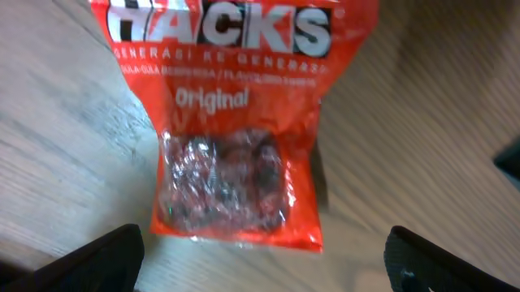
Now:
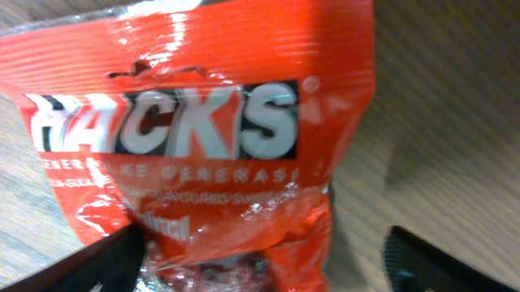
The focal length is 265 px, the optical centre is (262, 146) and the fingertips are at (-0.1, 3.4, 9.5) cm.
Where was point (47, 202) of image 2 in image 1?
[82, 110]
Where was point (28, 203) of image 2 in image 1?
[66, 111]
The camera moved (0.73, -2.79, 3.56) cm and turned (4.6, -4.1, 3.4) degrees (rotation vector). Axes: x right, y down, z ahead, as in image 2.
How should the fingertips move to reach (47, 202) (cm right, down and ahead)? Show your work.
Match in image 1: (82, 110)
Lens distortion: small
With the camera's turn undone = (82, 110) rotated by (-4.6, 4.1, -3.4) degrees = (108, 142)
Disparity in x = 108 − 47 = 61 px
Pixels from centre = 108 − 262 = -154 px
Depth = (focal length × move right − pixels from centre × move ahead) ÷ disparity = (265 × 0.73 − (-154) × 3.56) ÷ 61 = (193.45 − (-548.24)) ÷ 61 = 741.69 ÷ 61 = 12.2 cm
Right of the camera ≈ -10.1 cm
Down from the camera ≈ 2.6 cm
From the fingertips = (right, down, depth) − fingertips = (-10.1, 2.6, 12.2) − (-0.1, 3.4, 9.5) = (-10.0, -0.8, 2.7) cm
Would closing now pinch that exact spot? no
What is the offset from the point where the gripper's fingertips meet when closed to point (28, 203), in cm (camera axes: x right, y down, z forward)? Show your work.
Match in image 1: (66, 111)
Lens distortion: small
With the camera's turn undone = (66, 111) rotated by (-4.6, 4.1, -3.4) degrees = (94, 144)
Disparity in x = 94 − 28 = 66 px
Pixels from centre = 94 − 262 = -168 px
Depth = (focal length × move right − pixels from centre × move ahead) ÷ disparity = (265 × 0.73 − (-168) × 3.56) ÷ 66 = (193.45 − (-598.08)) ÷ 66 = 791.53 ÷ 66 = 12.0 cm
Right of the camera = (x − centre x) × depth ÷ focal length = (28 − 262) × 12.0 ÷ 265 = -10.6 cm
Down from the camera = (y − centre y) × depth ÷ focal length = (203 − 146) × 12.0 ÷ 265 = 2.6 cm
From the fingertips = (right, down, depth) − fingertips = (-10.6, 2.6, 12.0) − (-0.1, 3.4, 9.5) = (-10.5, -0.8, 2.5) cm
Would closing now pinch that exact spot? no
